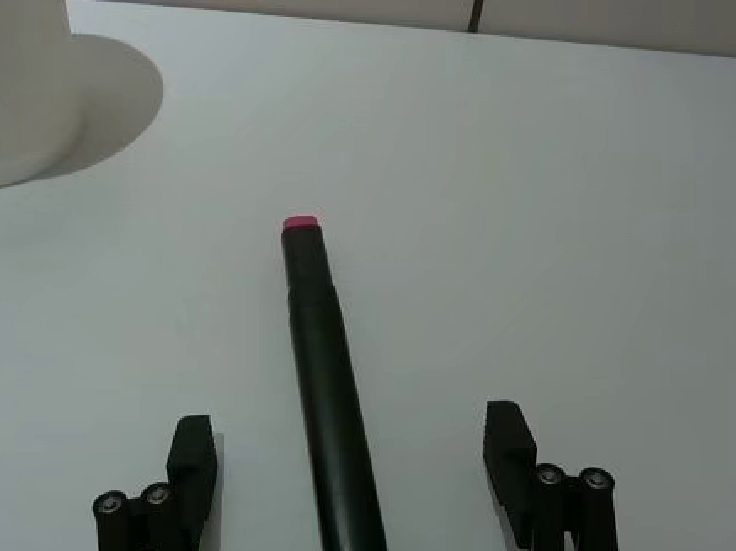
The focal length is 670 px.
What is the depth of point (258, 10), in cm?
31.0
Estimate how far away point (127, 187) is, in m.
0.242
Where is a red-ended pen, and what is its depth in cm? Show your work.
Location: (347, 502)
Edges: (302, 396), (354, 387)
Span in the image = √((354 - 302)² + (396 - 387)²) = 53 px
True span ≈ 1.4 cm
Distance = focal length × true span / span in the image = 670 × 1.4 / 53 = 17.7 cm
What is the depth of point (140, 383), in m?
0.202
